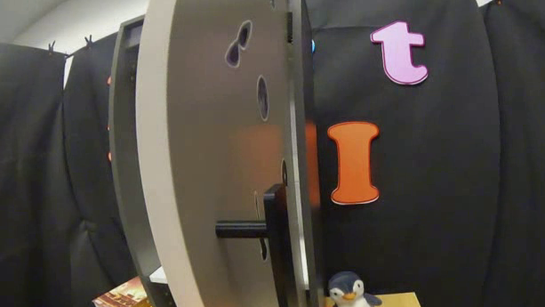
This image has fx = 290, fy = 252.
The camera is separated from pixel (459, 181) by 87.5 centimeters.
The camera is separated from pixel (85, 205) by 117.8 centimeters.
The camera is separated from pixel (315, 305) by 47.0 centimeters.
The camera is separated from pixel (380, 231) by 94.4 centimeters.
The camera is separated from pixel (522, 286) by 65.9 centimeters.
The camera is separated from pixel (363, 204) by 96.4 centimeters.
